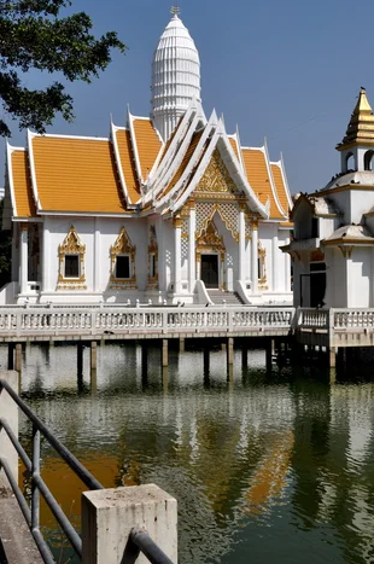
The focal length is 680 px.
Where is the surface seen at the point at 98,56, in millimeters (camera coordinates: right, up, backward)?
(-2153, 5475, -16384)

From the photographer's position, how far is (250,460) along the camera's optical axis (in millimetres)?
11691

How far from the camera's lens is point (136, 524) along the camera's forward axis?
2.59 meters

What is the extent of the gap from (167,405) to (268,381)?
446 cm

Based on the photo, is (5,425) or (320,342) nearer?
(5,425)

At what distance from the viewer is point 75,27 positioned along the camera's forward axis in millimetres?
15956

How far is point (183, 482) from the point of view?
10.5m

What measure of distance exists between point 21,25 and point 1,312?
7.80 metres

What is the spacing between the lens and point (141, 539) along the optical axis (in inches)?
97.3

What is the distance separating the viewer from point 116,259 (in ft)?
106

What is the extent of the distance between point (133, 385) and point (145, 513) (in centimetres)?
1713

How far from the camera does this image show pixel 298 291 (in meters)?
25.2

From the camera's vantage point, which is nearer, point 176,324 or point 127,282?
point 176,324

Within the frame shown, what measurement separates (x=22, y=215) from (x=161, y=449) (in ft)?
68.1

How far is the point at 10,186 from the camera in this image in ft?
105

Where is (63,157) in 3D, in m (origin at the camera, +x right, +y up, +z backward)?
(-5.99, 6.02, -32.93)

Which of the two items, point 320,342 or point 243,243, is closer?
point 320,342

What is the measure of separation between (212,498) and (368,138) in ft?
56.2

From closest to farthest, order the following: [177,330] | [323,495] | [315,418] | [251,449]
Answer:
[323,495] → [251,449] → [315,418] → [177,330]

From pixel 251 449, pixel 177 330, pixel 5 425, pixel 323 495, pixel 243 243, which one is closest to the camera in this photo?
pixel 5 425

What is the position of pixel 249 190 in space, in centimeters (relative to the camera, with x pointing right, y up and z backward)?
(280, 413, -3065)

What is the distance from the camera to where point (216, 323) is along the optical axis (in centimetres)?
2113

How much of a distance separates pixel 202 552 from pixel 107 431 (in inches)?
242
